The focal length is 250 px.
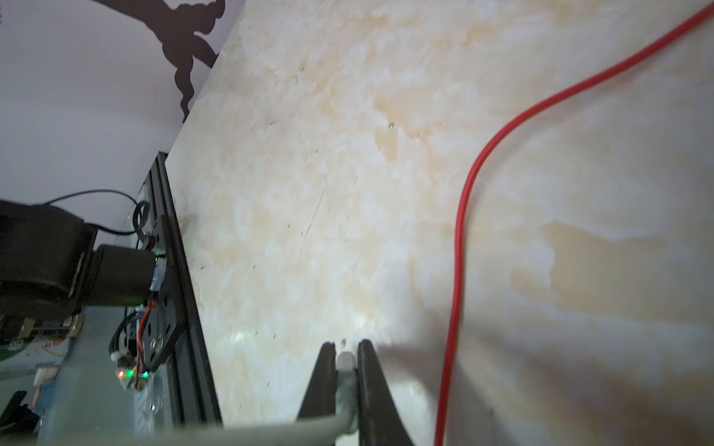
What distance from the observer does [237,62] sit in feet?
1.209

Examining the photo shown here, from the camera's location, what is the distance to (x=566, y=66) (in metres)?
0.109

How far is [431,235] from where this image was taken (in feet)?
0.412

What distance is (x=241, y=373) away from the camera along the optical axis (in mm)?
185

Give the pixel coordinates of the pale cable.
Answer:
(345,380)

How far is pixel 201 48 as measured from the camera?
481mm

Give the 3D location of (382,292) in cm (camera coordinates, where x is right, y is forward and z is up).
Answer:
(1.9, 13.4, -4.1)

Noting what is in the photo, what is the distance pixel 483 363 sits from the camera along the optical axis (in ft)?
0.325

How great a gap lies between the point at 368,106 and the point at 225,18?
1.566 ft

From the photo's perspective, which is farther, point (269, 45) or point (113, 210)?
point (113, 210)

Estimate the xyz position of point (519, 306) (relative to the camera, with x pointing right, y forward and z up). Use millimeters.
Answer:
(67, 97, -35)

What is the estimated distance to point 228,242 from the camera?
0.812 feet

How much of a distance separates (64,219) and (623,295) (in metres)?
0.373

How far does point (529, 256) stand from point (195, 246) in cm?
31.2

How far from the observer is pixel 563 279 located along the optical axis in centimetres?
9.1

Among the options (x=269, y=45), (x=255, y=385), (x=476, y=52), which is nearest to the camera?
(x=476, y=52)

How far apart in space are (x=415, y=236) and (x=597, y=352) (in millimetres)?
74

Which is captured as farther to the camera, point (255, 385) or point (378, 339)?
point (255, 385)
